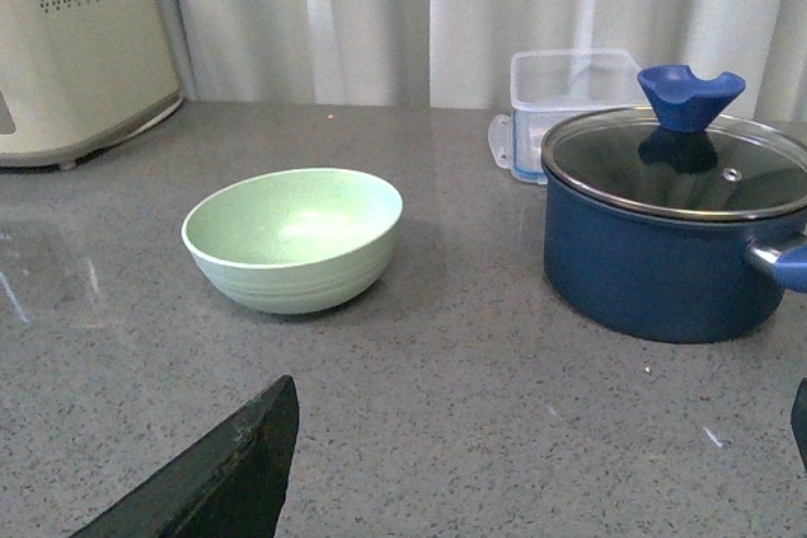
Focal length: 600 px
Give me the fingertip distance to the dark navy pot. (Unit: centimeters) 23.0 cm.
Give a pixel on a green bowl, and its distance along the optical axis in centimeters. (292, 239), 43.0 cm
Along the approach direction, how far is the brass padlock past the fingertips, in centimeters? Not in the image.
